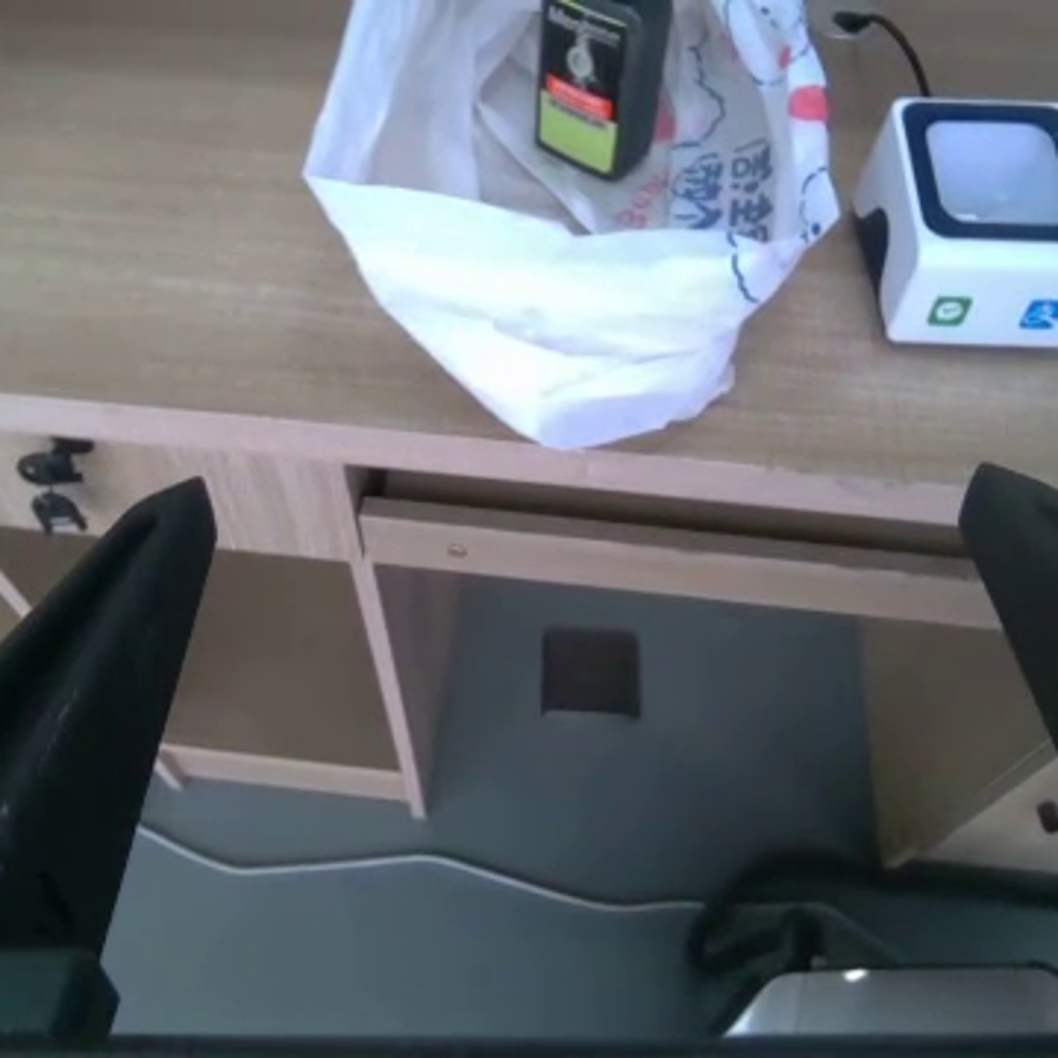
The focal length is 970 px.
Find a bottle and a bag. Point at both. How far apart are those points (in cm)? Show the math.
Bottle: at (606, 60), depth ≈ 48.0 cm
Bag: at (574, 283), depth ≈ 39.8 cm
Offset in the image plane ≈ 13.7 cm
Depth offset = 48.0 - 39.8 = 8.2 cm
Straight-line distance = sqrt(offset in the image plane^2 + depth offset^2) = sqrt(13.7^2 + 8.2^2) = 16.0 cm
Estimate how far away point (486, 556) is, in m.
0.56
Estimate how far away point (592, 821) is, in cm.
104.3
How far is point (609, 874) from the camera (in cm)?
101.2
